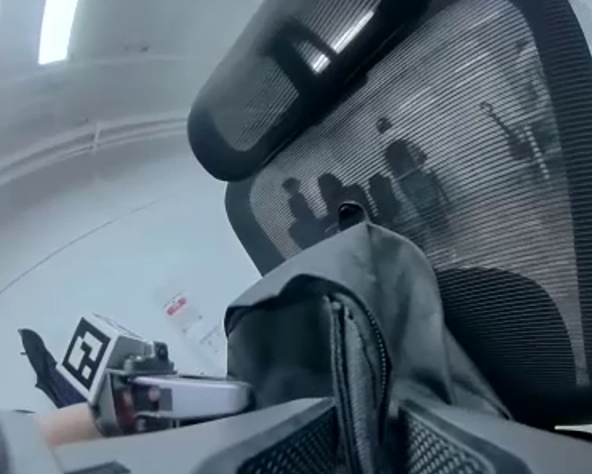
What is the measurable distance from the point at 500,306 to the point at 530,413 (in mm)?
161

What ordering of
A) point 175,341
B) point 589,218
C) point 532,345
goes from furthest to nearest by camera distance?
point 175,341, point 532,345, point 589,218

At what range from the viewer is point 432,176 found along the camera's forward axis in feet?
0.687

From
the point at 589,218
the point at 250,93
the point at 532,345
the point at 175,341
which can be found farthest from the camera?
the point at 175,341

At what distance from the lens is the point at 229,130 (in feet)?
1.186

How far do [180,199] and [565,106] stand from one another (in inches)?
120.69

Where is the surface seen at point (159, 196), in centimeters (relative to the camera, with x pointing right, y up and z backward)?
(-148.0, 46.6, -265.0)

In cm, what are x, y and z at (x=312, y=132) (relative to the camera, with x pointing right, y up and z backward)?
(1.7, 13.3, -30.9)

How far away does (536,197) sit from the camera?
139mm

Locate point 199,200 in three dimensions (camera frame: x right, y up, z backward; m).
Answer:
(-1.115, 0.426, -2.894)

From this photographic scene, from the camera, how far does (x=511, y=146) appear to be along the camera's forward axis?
0.492 feet

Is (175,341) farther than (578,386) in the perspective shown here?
Yes

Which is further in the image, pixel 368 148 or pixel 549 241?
pixel 368 148

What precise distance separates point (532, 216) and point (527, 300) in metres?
0.080

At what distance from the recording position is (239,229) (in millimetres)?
472

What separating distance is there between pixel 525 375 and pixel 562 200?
0.189 metres

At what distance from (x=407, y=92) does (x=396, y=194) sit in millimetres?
105

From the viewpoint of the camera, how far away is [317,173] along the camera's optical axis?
0.316 meters

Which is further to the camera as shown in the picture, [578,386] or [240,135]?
[240,135]

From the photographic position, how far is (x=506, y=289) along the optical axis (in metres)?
0.166

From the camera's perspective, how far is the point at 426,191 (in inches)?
8.54

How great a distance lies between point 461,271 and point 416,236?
60mm

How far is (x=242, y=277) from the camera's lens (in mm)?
2767
